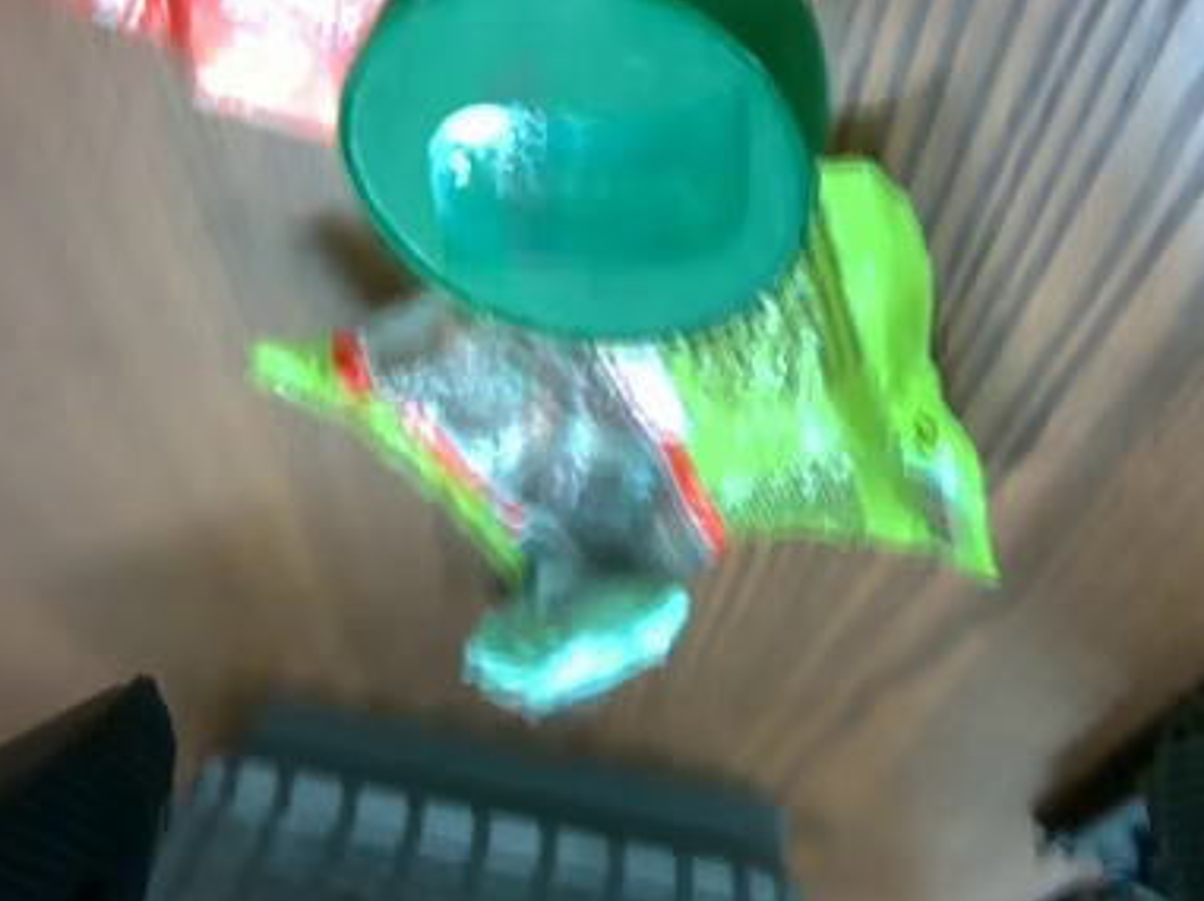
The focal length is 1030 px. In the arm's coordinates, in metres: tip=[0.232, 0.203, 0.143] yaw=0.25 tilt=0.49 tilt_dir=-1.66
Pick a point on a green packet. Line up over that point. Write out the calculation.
Green packet: at (627, 456)
Spot straight below the gripper: (758, 224)
Gap right in the picture ≈ -0.034 m
Gap up in the picture ≈ -0.147 m
Picture right, in the arm's axes = (cos(yaw), sin(yaw)) = (cos(0.25), sin(0.25)) = (0.969, 0.247)
Picture up, in the arm's axes = (-sin(yaw), cos(yaw)) = (-0.247, 0.969)
Move = gap right × picture right + gap up × picture up = -0.034 × (0.969, 0.247) + (-0.147) × (-0.247, 0.969) = (0.003, -0.151) m
Target = tip + move = (0.232, 0.203) + (0.003, -0.151) = (0.235, 0.052) m
Distance to move = √(0.003² + (-0.151)²) = 0.151 m
Lined up before the move (within 0.02 m)? 0.151 ≥ 0.02, so no
